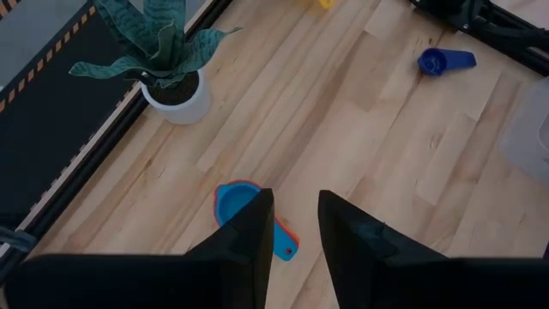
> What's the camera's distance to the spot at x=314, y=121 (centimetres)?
50.2 cm
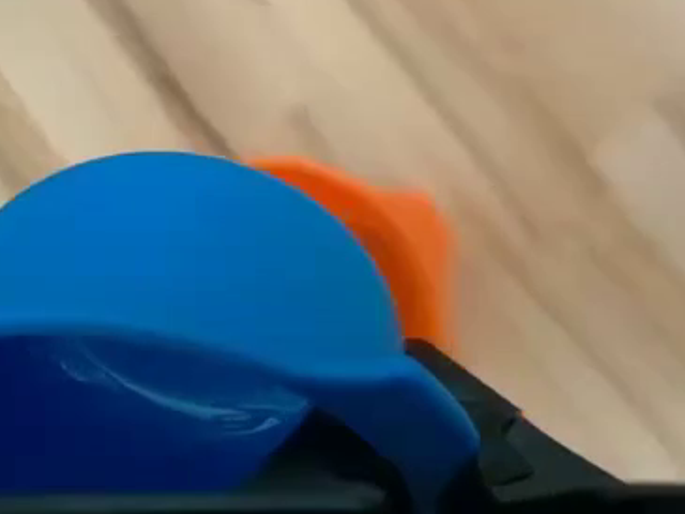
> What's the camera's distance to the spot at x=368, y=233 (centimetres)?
17.0 cm
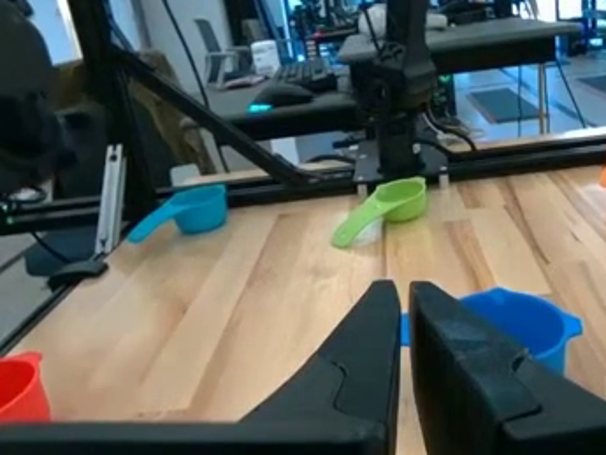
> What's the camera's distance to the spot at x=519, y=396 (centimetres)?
6.2 cm
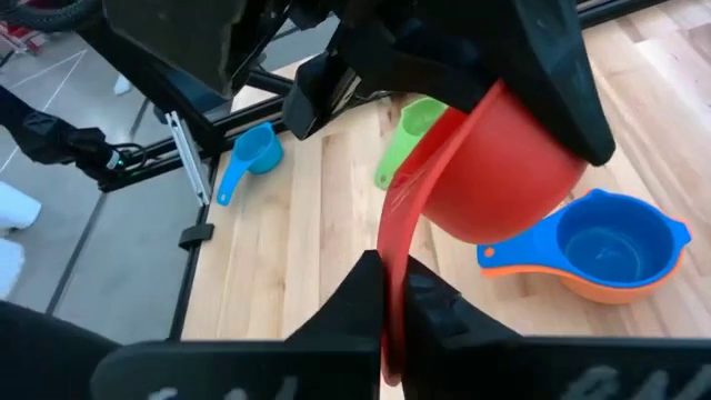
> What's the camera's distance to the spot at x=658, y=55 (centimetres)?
41.2 cm
